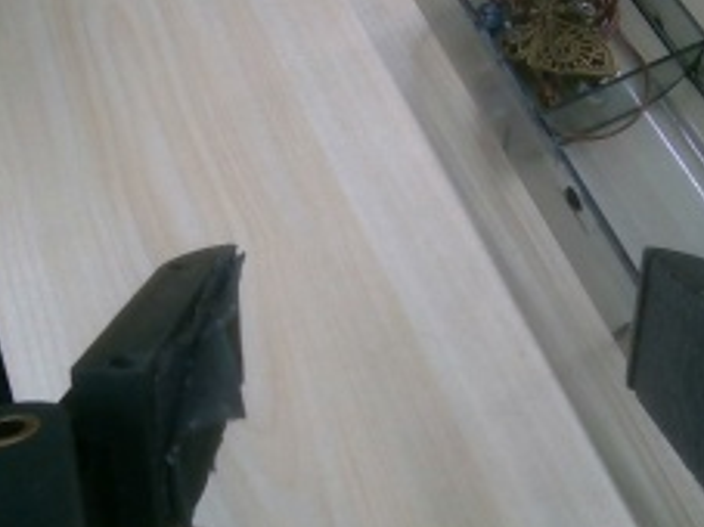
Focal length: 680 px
* **Distance (the brass pendant at (556, 10), the point at (13, 193)):** 174 millimetres.
* **straight-line distance the point at (41, 246) to the point at (206, 141):** 59 millimetres.
* **estimated depth of the point at (13, 193):** 214 millimetres.
